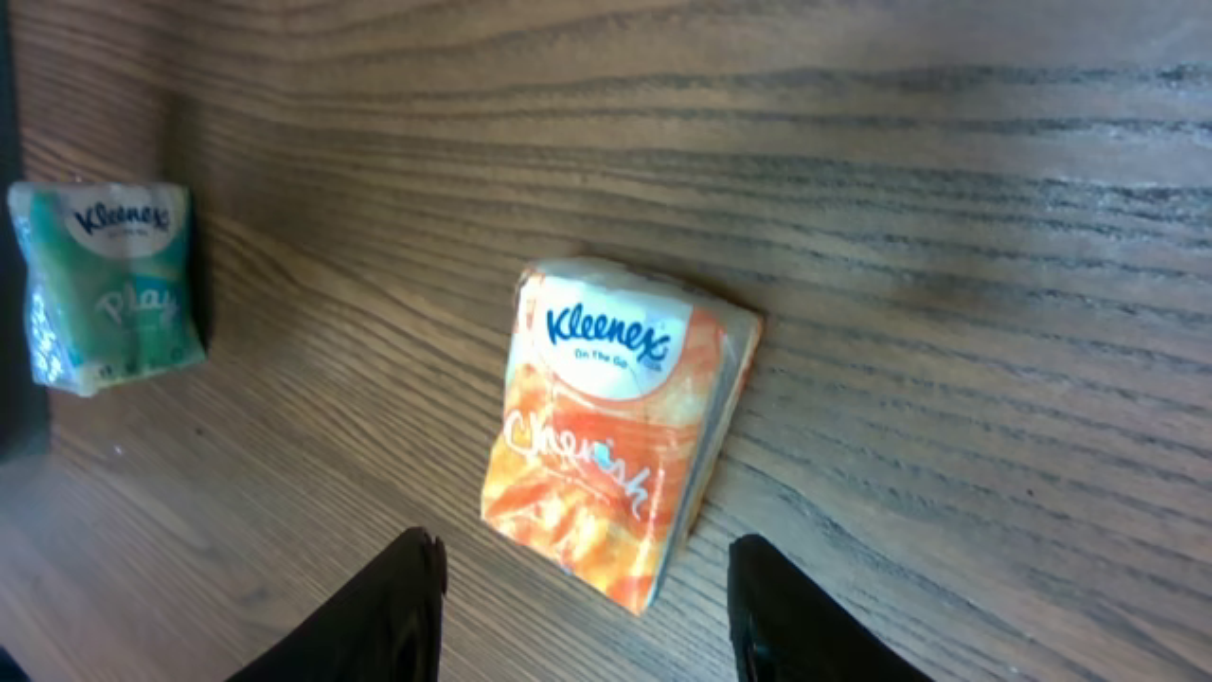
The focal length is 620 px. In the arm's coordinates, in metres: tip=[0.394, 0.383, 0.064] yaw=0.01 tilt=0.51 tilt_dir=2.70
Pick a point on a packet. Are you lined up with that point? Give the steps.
Packet: pixel (633, 347)
Spot straight below the gripper: (693, 461)
Gap right in the picture ≈ -0.013 m
Gap up in the picture ≈ 0.024 m
Picture right, in the arm's axes = (cos(yaw), sin(yaw)) = (cos(0.01), sin(0.01)) = (1.000, 0.010)
Picture up, in the arm's axes = (-sin(yaw), cos(yaw)) = (-0.010, 1.000)
Move = gap right * picture right + gap up * picture up = -0.013 * (1.000, 0.010) + 0.024 * (-0.010, 1.000) = (-0.013, 0.024) m
Target = tip + move = (0.394, 0.383) + (-0.013, 0.024) = (0.381, 0.407) m
Distance to move = sqrt((-0.013)^2 + 0.024^2) = 0.027 m
Lined up (within 0.02 m)? 0.027 >= 0.02, so no
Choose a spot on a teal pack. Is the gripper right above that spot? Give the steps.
Teal pack: pixel (103, 233)
Spot straight below the gripper: (693, 461)
Gap right in the picture ≈ -0.215 m
Gap up in the picture ≈ 0.044 m
Picture right, in the arm's axes = (cos(yaw), sin(yaw)) = (cos(0.01), sin(0.01)) = (1.000, 0.010)
Picture up, in the arm's axes = (-sin(yaw), cos(yaw)) = (-0.010, 1.000)
Move = gap right * picture right + gap up * picture up = -0.215 * (1.000, 0.010) + 0.044 * (-0.010, 1.000) = (-0.215, 0.042) m
Target = tip + move = (0.394, 0.383) + (-0.215, 0.042) = (0.179, 0.425) m
Distance to move = sqrt((-0.215)^2 + 0.042^2) = 0.219 m
Lined up (within 0.02 m)? 0.219 >= 0.02, so no
